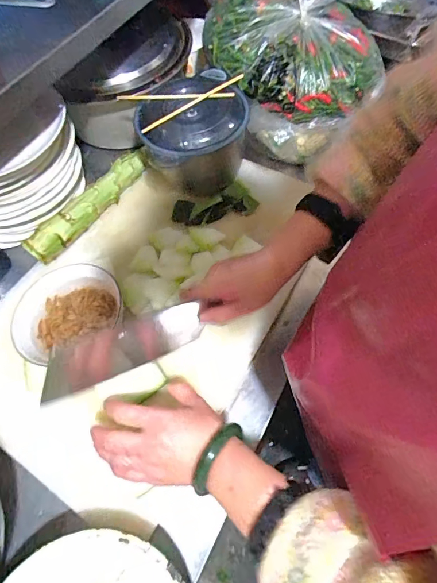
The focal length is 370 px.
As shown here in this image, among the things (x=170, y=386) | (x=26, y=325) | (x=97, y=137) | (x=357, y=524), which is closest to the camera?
(x=357, y=524)

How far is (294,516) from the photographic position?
0.316m

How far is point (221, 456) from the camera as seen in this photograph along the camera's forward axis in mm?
392

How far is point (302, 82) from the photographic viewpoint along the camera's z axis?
0.602 metres

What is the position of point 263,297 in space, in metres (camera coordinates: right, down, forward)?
(0.053, 0.005, 0.433)

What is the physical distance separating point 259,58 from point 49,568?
30.38 inches

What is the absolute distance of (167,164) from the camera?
0.566 metres

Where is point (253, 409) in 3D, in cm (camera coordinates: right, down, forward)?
(5.0, 16.1, 54.5)

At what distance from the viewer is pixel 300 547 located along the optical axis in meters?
0.298

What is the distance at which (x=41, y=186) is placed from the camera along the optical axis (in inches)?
24.56

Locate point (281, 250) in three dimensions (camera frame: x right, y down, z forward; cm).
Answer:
(7.2, -4.8, 41.8)

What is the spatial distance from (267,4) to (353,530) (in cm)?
74.4

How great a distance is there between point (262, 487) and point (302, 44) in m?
0.655

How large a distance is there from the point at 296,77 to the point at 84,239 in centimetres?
46.7

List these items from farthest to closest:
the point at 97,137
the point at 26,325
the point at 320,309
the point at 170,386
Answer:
the point at 97,137 → the point at 26,325 → the point at 170,386 → the point at 320,309

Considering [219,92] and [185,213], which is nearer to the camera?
[219,92]

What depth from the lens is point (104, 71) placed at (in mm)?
595

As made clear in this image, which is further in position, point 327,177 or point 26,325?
point 26,325

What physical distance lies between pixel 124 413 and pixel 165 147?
374 mm

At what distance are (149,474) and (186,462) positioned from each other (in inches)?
1.83

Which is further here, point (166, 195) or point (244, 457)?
point (166, 195)

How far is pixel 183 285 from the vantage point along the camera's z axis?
577mm

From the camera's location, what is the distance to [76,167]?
0.668m
